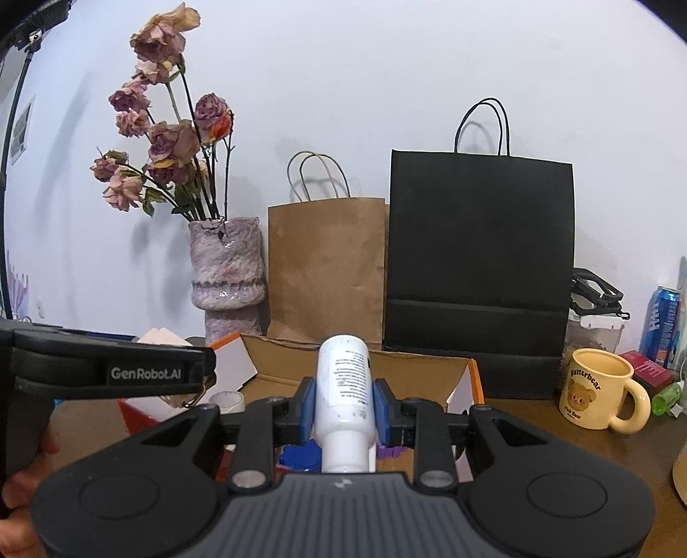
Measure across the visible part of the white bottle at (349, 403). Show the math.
Real span ≈ 2.2 cm
Opposite edges: (315, 403), (372, 403)
Apparent span = 372 − 315 = 57 px
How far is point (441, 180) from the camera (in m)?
0.370
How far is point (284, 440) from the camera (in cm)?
9.0
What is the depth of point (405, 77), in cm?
42.6
